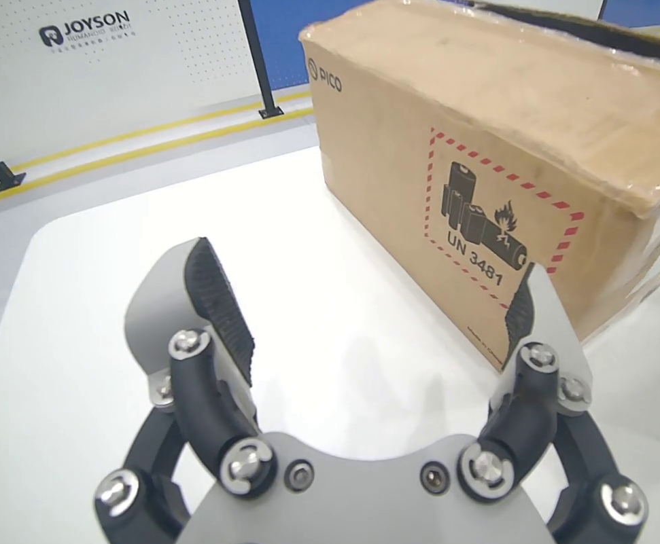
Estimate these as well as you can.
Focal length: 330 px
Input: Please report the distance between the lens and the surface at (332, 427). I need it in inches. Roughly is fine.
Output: 9in
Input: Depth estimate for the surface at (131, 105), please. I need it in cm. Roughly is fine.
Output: 176cm
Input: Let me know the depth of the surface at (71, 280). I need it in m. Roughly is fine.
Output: 0.35m
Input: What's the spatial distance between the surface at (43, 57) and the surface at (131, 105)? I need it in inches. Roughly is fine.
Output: 16in
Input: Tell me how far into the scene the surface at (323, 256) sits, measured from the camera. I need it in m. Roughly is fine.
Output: 0.32m
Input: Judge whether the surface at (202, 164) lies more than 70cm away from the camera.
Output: Yes
